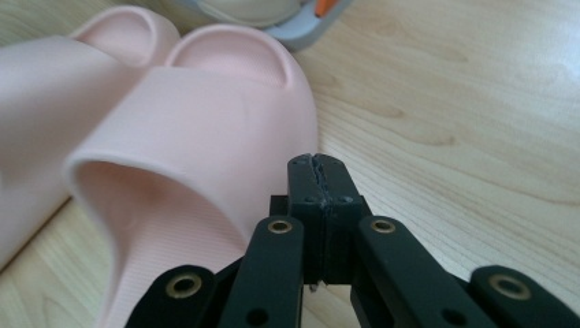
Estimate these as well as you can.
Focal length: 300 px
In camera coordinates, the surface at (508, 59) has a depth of 18.8 centimetres.
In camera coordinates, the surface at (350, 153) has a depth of 18.1 centimetres.
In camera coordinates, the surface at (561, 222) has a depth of 14.5 centimetres.
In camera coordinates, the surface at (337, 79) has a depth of 20.6 centimetres.
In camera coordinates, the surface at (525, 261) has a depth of 14.0 centimetres.
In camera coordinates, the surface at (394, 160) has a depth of 17.4 centimetres.
